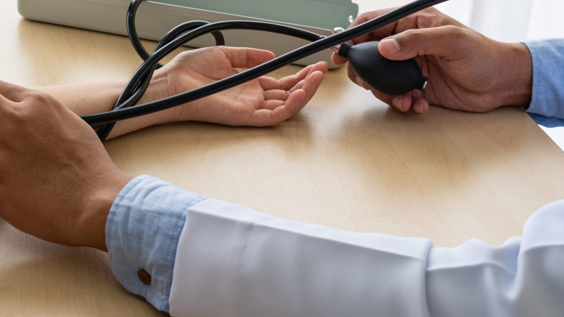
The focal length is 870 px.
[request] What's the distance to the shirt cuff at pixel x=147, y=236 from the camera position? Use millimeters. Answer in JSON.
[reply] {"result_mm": 577}
